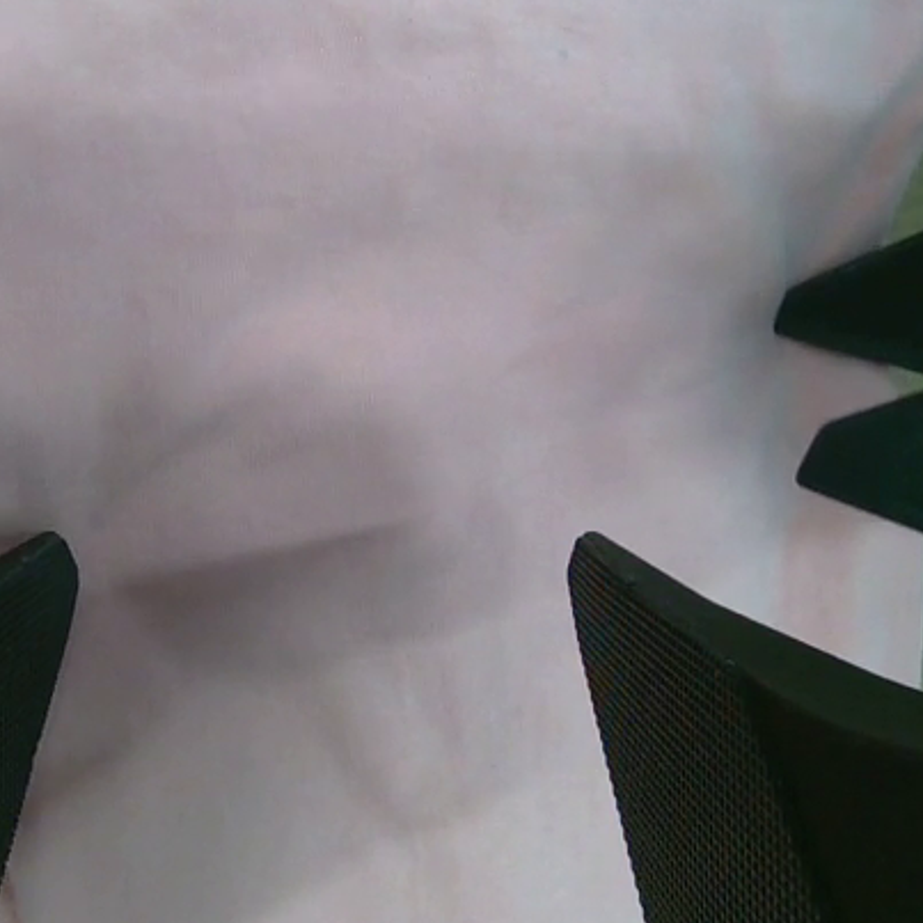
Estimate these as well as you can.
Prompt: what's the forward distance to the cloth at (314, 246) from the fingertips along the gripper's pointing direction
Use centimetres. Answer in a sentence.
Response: Along where the gripper points, the separation between its tips and the cloth at (314, 246) is 6.3 cm.

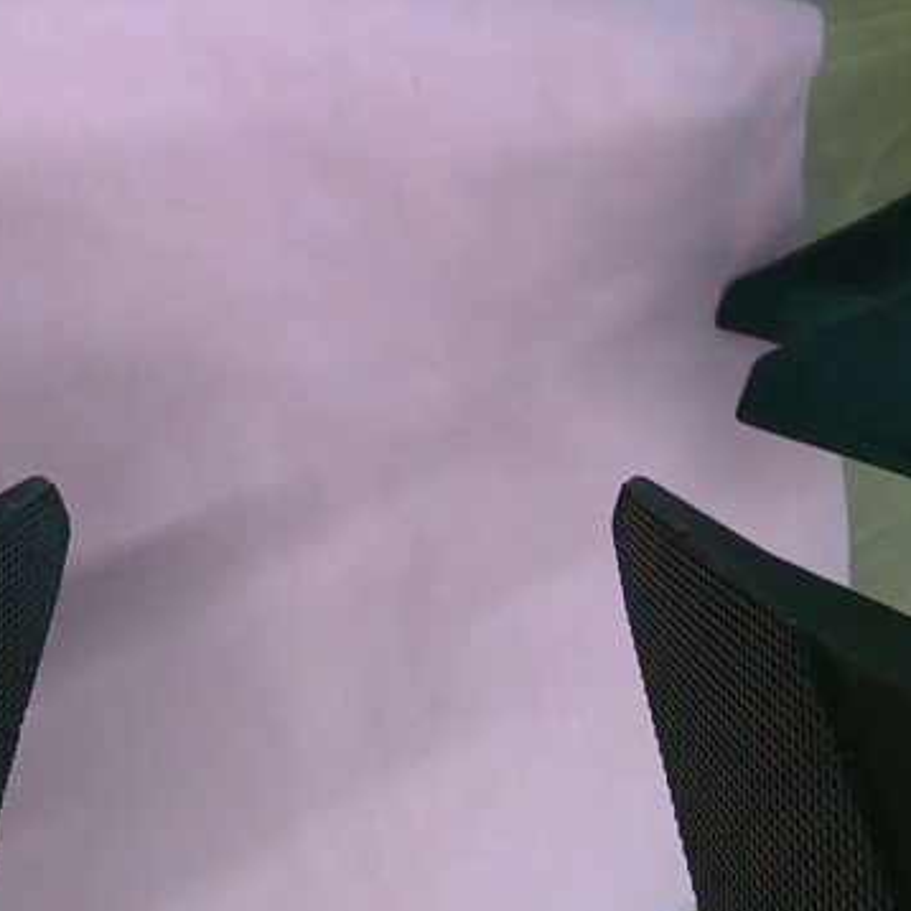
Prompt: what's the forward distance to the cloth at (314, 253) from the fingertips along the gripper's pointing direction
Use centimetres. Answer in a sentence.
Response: Along where the gripper points, the separation between its tips and the cloth at (314, 253) is 7.5 cm.

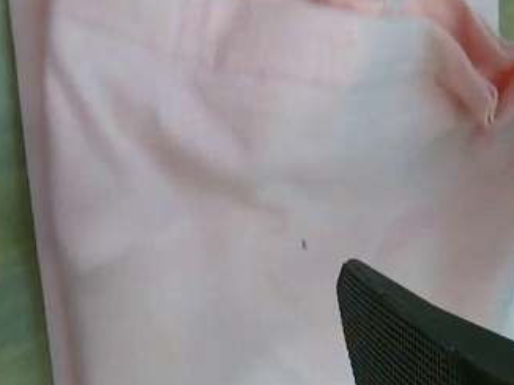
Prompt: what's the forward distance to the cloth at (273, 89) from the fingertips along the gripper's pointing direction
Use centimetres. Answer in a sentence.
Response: Along where the gripper points, the separation between its tips and the cloth at (273, 89) is 10.1 cm.

